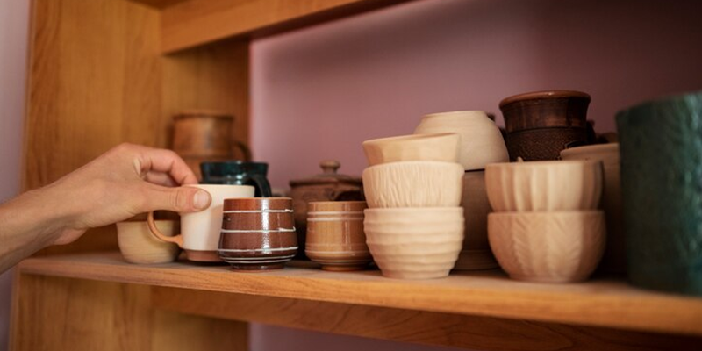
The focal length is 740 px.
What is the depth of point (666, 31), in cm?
95.2
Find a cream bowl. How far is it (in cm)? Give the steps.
Position in the image: (544, 185)
Endpoints: (485, 187), (601, 183)
Size in pixels = √((601 − 485)² + (187 − 183)²) = 116 px
True size ≈ 10.4 cm
Distance from the camera = focal length × true size ÷ size in pixels = 740 × 10.4 ÷ 116 = 66.3 cm
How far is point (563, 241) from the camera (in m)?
0.65
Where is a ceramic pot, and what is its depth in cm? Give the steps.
Position in the image: (607, 201)
Endpoints: (597, 145), (621, 272)
Size in pixels = √((621 − 597)² + (272 − 145)²) = 129 px
True size ≈ 12.5 cm
Distance from the camera = focal length × true size ÷ size in pixels = 740 × 12.5 ÷ 129 = 71.7 cm
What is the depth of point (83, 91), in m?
1.14
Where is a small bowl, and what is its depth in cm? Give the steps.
Position in the image: (547, 244)
Endpoints: (490, 243), (604, 245)
Size in pixels = √((604 − 490)² + (245 − 243)²) = 114 px
True size ≈ 10.2 cm
Distance from the camera = focal length × true size ÷ size in pixels = 740 × 10.2 ÷ 114 = 66.2 cm
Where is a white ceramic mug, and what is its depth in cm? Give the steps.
Position in the image: (204, 223)
Endpoints: (181, 247), (239, 185)
Size in pixels = √((239 − 181)² + (247 − 185)²) = 85 px
True size ≈ 10.3 cm
Distance from the camera = focal length × true size ÷ size in pixels = 740 × 10.3 ÷ 85 = 89.7 cm
